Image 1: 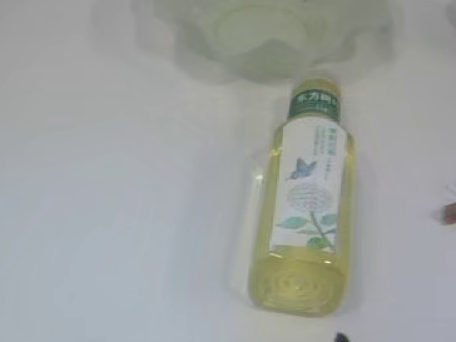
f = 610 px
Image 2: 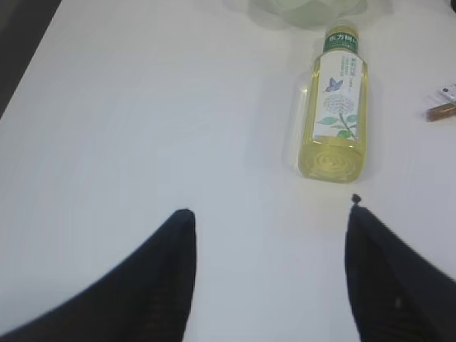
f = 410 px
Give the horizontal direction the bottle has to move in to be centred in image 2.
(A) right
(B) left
B
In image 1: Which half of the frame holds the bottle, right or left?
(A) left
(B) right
B
